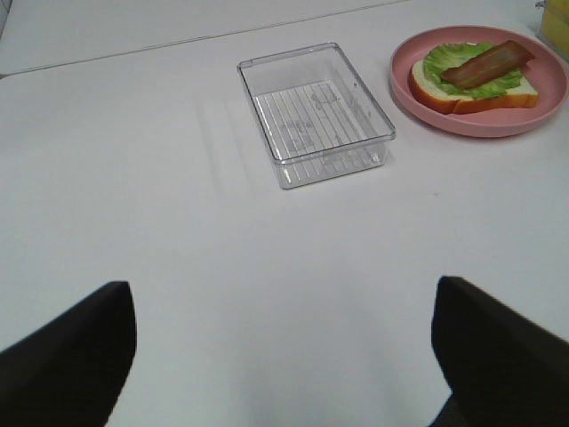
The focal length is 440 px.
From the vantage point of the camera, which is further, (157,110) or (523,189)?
(157,110)

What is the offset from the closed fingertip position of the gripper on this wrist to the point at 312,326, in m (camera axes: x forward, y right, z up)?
(0.250, 0.025, -0.079)

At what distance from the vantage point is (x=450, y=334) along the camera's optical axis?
111 millimetres

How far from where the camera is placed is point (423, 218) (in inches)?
17.31

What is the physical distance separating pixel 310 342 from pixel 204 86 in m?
0.384

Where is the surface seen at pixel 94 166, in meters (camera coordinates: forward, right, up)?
(0.509, -0.217, 0.032)

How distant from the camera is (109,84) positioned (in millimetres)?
614

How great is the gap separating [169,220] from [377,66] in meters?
0.360

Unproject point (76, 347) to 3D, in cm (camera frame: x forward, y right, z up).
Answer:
(8.9, -4.2, -3.1)

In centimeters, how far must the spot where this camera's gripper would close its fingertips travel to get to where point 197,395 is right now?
25.9

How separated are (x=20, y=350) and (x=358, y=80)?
0.480m

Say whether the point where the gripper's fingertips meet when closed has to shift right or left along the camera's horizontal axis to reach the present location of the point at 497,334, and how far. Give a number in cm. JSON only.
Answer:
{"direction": "right", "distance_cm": 4.4}

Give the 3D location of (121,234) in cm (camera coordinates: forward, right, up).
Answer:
(44.5, -16.3, -4.1)

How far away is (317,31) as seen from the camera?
26.82 inches

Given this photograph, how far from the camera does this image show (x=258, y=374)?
34.7 cm

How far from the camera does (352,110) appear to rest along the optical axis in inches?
21.74

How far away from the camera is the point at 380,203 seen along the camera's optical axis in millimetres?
454

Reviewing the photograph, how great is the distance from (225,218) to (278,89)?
222 millimetres

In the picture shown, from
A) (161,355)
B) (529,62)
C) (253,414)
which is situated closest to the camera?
(253,414)

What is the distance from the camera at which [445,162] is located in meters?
0.488

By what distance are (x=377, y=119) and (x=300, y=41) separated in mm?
243

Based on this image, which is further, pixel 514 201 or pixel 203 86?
pixel 203 86

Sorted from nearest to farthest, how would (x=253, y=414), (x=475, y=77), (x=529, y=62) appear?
(x=253, y=414) → (x=475, y=77) → (x=529, y=62)

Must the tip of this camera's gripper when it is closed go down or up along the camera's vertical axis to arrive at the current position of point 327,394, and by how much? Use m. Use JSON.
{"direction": "down", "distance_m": 0.120}

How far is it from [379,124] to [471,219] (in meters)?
0.139

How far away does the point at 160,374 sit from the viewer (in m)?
0.352

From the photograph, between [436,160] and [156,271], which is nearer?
[156,271]
